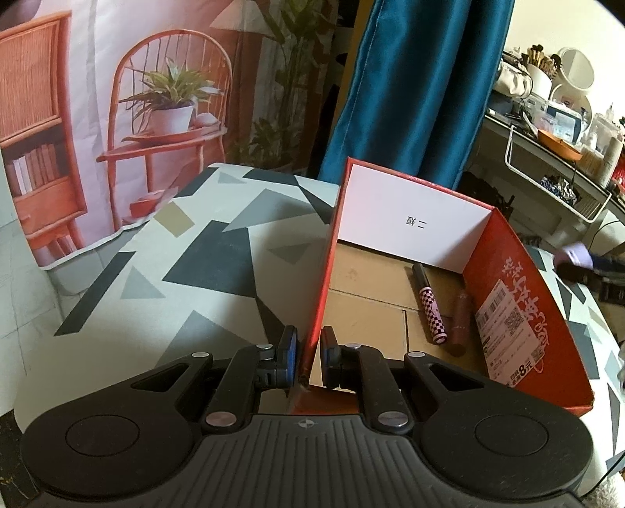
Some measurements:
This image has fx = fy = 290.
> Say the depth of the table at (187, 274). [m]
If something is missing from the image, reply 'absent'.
0.309
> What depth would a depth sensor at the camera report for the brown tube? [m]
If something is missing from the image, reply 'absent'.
0.293
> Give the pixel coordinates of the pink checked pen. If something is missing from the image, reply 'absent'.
(429, 308)
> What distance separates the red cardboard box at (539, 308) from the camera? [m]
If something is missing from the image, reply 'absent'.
0.212
